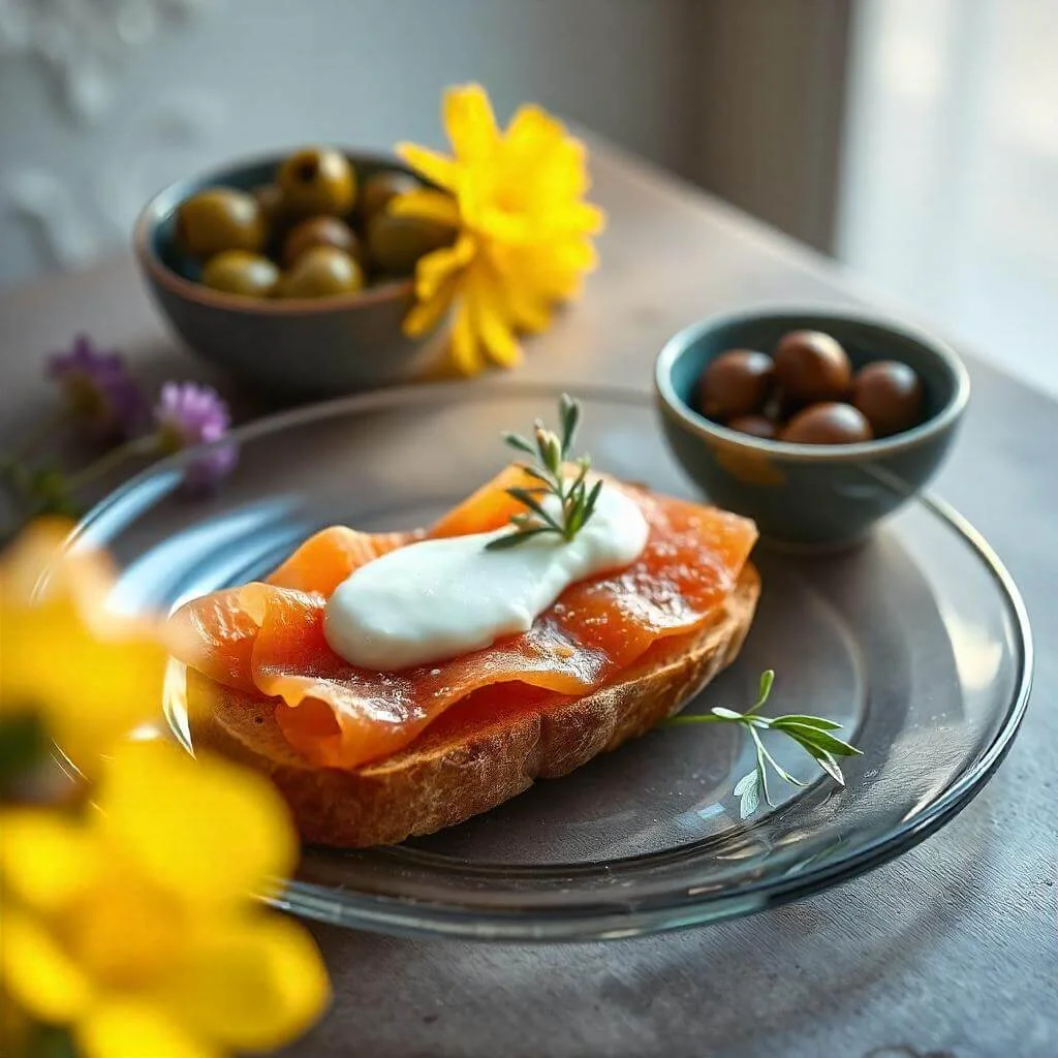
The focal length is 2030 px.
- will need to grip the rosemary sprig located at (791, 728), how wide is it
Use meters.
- roughly 0.029 m
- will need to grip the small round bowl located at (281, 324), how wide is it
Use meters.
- roughly 0.097 m
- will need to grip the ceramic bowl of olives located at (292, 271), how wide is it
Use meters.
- roughly 0.099 m
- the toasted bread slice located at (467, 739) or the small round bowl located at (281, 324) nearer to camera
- Pretty sure it's the toasted bread slice.
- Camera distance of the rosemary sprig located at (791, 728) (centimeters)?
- About 46.5 cm from the camera.
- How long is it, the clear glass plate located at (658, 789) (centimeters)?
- Looks like 22.6 cm.
